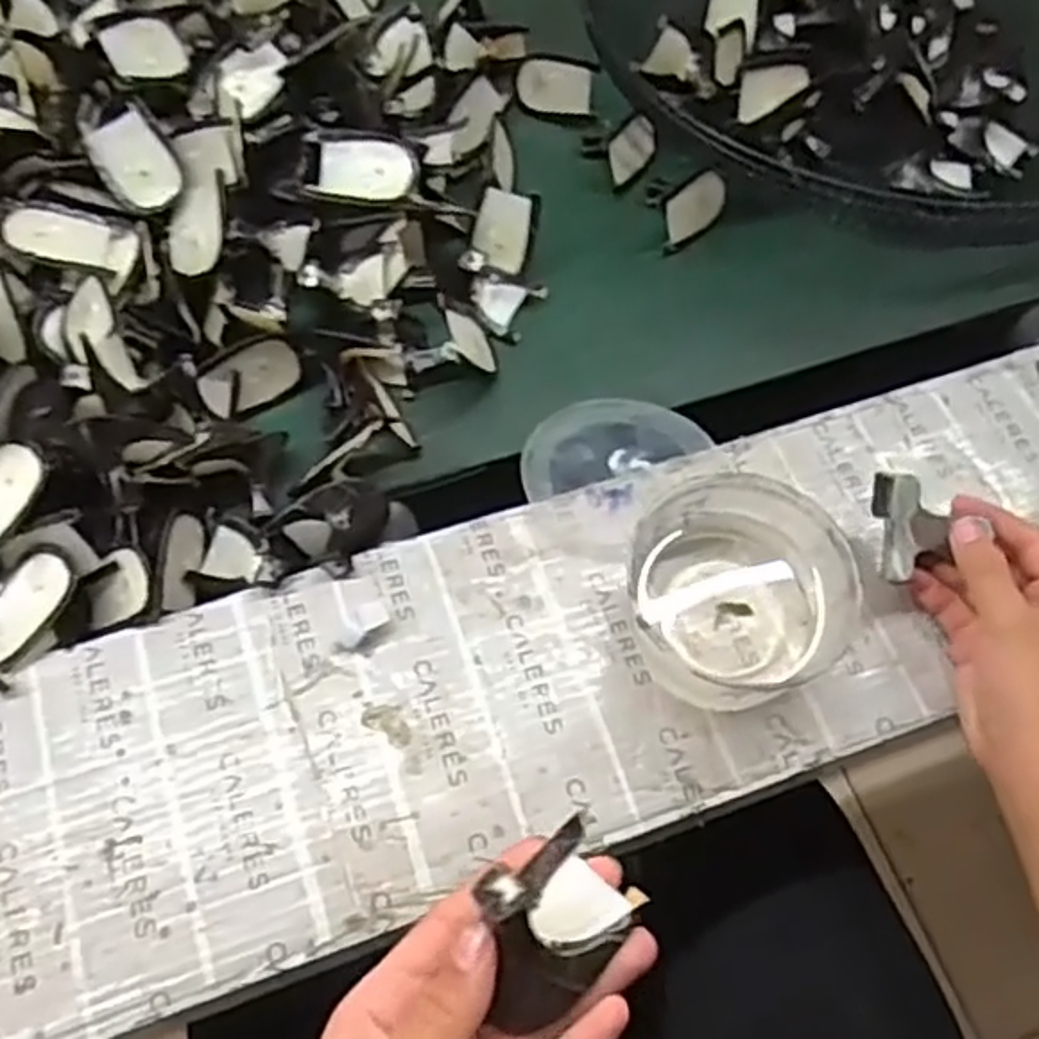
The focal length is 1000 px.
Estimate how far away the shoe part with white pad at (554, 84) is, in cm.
75.5
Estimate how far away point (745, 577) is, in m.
0.50
